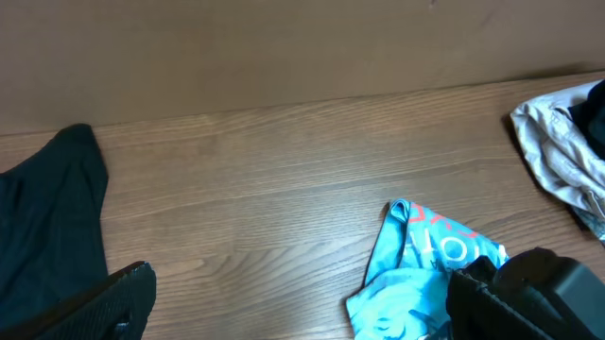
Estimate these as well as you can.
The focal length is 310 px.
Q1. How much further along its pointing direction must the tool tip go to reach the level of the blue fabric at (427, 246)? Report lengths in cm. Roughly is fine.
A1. Looks like 29 centimeters.

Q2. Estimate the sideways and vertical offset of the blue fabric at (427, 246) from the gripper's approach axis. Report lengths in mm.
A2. Move 184 millimeters right and 229 millimeters down.

